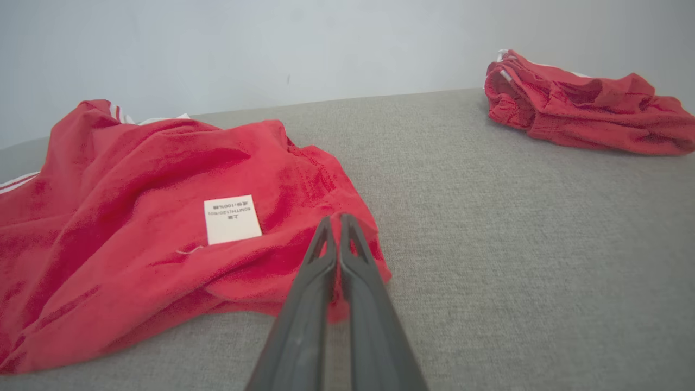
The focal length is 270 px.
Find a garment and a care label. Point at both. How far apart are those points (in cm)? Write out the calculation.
Garment: at (573, 109), depth ≈ 21.0 cm
Care label: at (232, 226), depth ≈ 14.3 cm
Gap across the image ≈ 26.3 cm
Depth gap = 21.0 - 14.3 = 6.7 cm
Distance = √(gap across the image² + depth gap²) = √(26.3² + 6.7²) = 27.1 cm
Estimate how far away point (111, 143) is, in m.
0.190
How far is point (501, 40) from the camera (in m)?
0.480
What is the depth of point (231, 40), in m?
0.497
